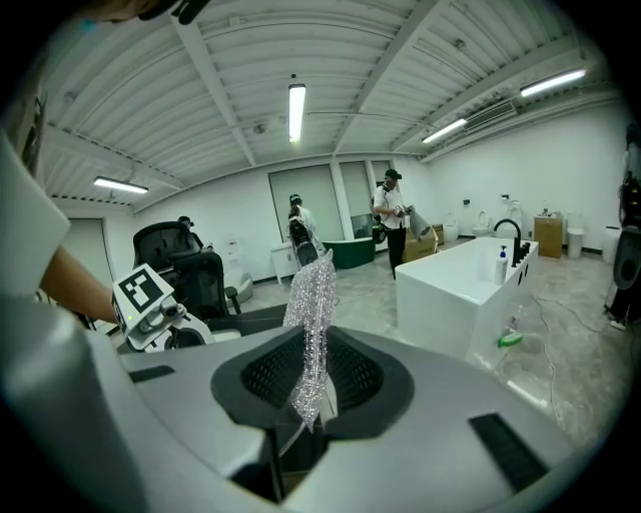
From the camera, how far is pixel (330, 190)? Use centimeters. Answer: Maybe 366.2 centimeters.
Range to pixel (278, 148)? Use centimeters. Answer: Somewhere near 289.0 centimeters.
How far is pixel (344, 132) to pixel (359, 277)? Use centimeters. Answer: Best guess: 278.1 centimeters.
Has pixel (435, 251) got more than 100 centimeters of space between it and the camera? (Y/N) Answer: Y
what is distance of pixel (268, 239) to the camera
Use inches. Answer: Looks like 134.8 inches.
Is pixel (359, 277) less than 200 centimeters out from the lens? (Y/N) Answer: N
